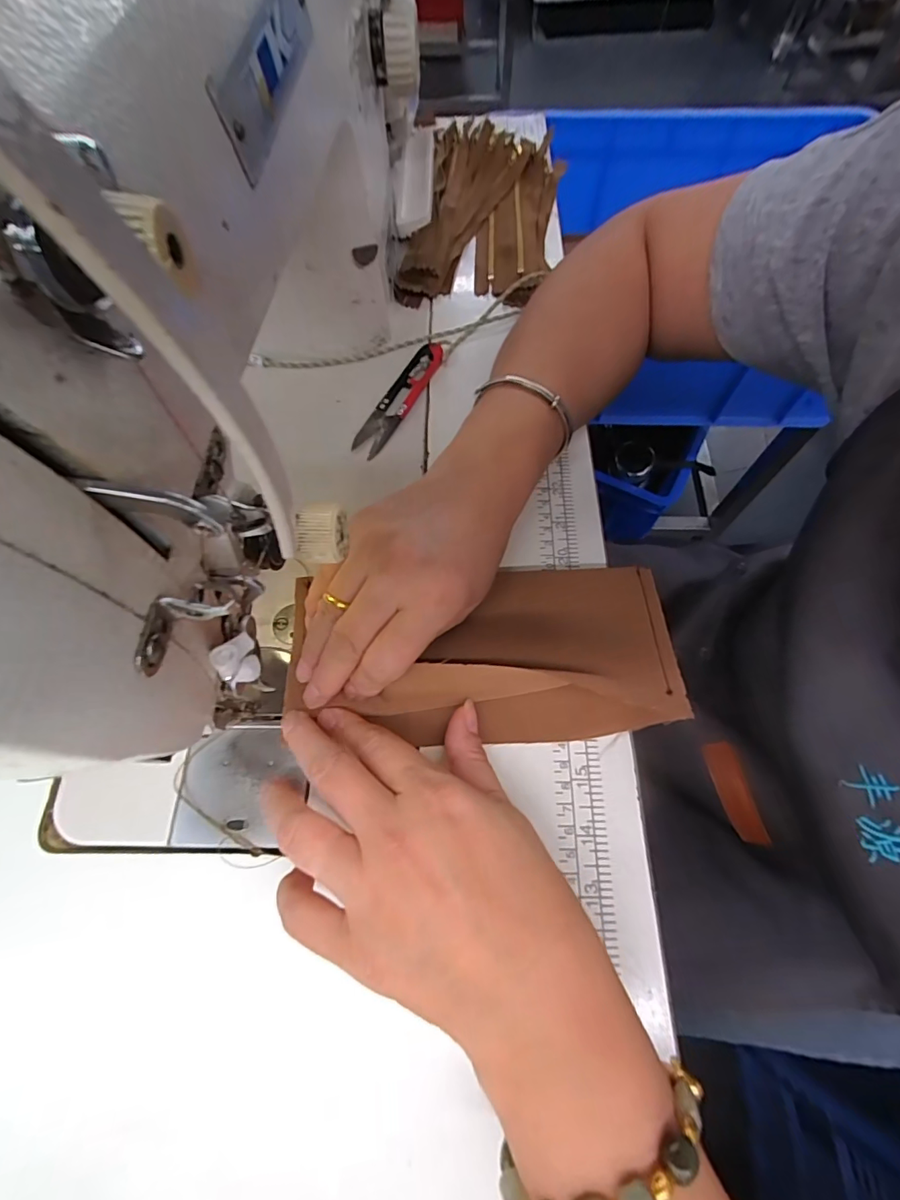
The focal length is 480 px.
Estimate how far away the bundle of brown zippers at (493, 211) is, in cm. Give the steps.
Edge pixels: (477, 119), (477, 296)
Real size ≈ 15.7 cm
Apparent size = 296 - 119 = 177 px
Distance from the camera = focal length * real size / apparent size = 480 * 15.7 / 177 = 42.6 cm
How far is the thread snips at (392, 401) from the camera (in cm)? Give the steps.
Edge pixels: (433, 342), (353, 451)
Real size ≈ 9.7 cm
Apparent size = sqrt((433 - 353)^2 + (451 - 342)^2) = 135 px
Distance from the camera = focal length * real size / apparent size = 480 * 9.7 / 135 = 34.5 cm
